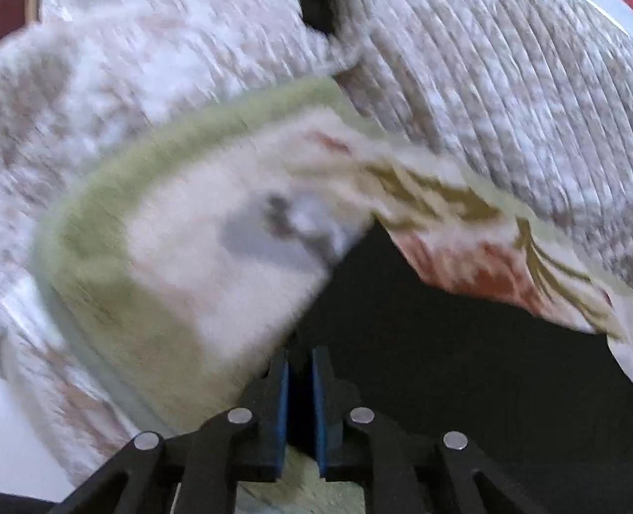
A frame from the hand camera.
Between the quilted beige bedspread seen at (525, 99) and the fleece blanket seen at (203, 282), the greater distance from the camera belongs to the quilted beige bedspread.
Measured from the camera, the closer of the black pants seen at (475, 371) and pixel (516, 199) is the black pants seen at (475, 371).
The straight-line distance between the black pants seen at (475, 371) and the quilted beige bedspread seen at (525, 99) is 0.47 m.
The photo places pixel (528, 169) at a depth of 0.41 m.
